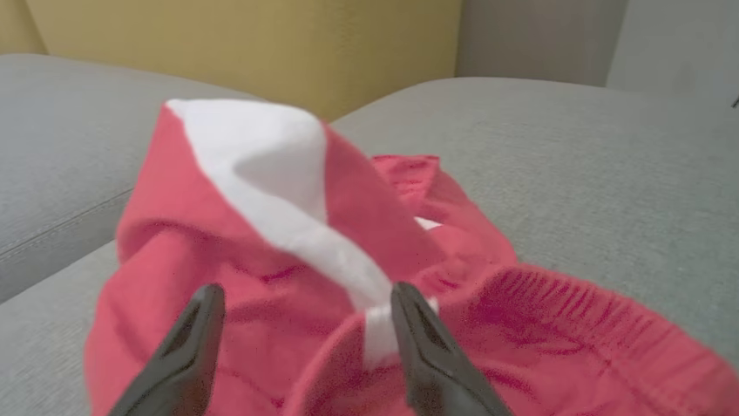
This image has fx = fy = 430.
the spot at pixel (534, 207) distance to camera	0.261 m.
est. distance the spot at pixel (681, 23) to the spot at pixel (218, 228)	0.904 m.
the spot at pixel (218, 228) vs the spot at pixel (356, 30) nearer	The spot at pixel (218, 228).
